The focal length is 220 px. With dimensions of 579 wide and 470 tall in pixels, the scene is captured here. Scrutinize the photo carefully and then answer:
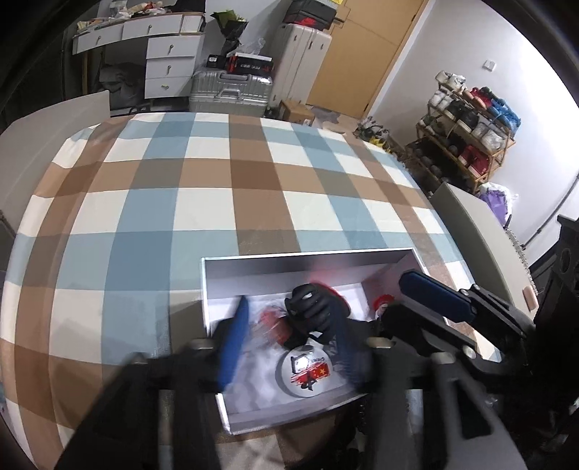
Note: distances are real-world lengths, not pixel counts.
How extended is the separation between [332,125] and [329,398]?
191.9 cm

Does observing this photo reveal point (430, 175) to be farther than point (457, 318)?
Yes

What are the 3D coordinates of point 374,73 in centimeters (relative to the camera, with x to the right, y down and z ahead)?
(84.0, -171.9, 159.0)

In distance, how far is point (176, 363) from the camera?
62 mm

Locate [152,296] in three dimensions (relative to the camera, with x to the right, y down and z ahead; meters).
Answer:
(-0.110, 0.040, 0.152)

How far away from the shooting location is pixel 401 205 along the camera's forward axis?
35.4 cm

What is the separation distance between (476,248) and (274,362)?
44.0 cm

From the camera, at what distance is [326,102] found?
6.061ft

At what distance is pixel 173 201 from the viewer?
21.3 centimetres

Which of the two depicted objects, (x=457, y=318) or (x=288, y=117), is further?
(x=288, y=117)

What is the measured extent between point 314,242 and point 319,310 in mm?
105

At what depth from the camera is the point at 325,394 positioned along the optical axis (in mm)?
136

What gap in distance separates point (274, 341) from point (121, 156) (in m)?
0.307

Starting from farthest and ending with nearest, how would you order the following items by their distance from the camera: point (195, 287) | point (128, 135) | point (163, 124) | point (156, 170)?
point (163, 124) > point (128, 135) > point (156, 170) > point (195, 287)

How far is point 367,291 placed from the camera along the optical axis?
21.8 centimetres

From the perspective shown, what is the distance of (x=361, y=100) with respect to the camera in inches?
73.18

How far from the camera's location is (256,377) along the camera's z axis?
0.469 ft

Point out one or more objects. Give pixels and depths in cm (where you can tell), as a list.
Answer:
- round white badge (308,369): 15.0 cm
- black beaded bracelet (311,307)
- plaid cloth (203,195): 22.9 cm
- grey box (308,269): 16.2 cm
